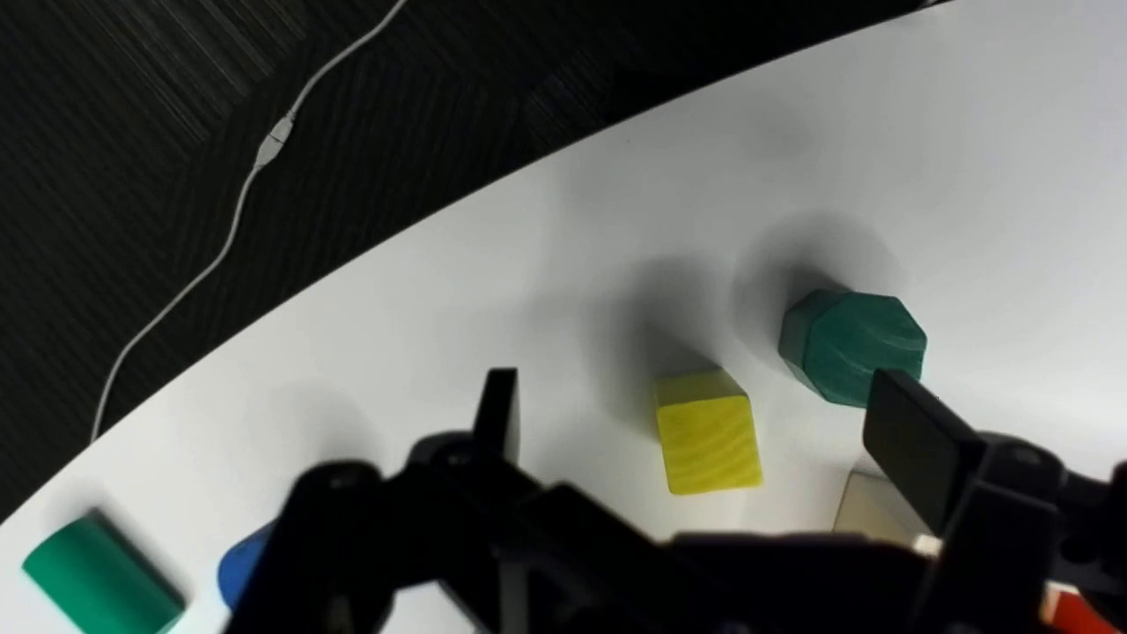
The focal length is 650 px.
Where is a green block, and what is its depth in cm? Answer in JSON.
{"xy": [850, 335], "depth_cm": 21.1}
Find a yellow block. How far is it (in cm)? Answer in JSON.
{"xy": [706, 425], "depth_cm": 21.1}
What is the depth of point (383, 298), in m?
0.270
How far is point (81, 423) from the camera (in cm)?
114.2
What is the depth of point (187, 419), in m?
0.283
